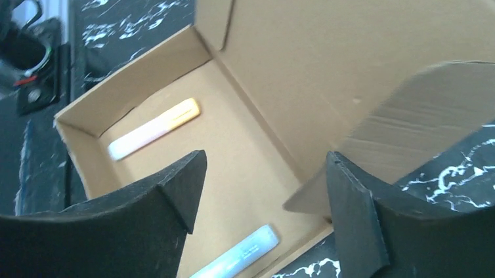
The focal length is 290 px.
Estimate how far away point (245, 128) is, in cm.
35.5
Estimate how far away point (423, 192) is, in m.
0.286
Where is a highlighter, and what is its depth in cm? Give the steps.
Position in the image: (184, 112)
Endpoints: (110, 154), (197, 104)
Size in the image = sqrt((197 - 110)^2 + (154 - 104)^2) = 100 px
Real size ≈ 12.7 cm
Distance from the camera = focal length * real size / size in the image = 290 * 12.7 / 100 = 36.8 cm
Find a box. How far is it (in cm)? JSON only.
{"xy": [308, 48], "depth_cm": 21.2}
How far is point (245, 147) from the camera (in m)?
0.345
